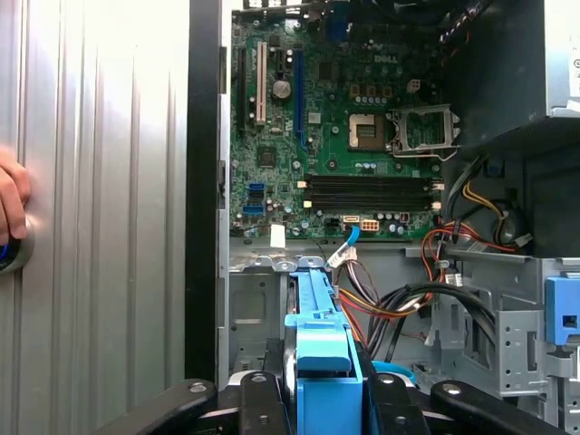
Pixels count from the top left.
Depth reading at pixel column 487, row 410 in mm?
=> It's about 94 mm away.
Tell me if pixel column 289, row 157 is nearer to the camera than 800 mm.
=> Yes
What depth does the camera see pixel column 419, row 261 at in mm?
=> That's 409 mm.
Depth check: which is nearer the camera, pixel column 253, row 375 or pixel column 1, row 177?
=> Pixel column 253, row 375 is closest.
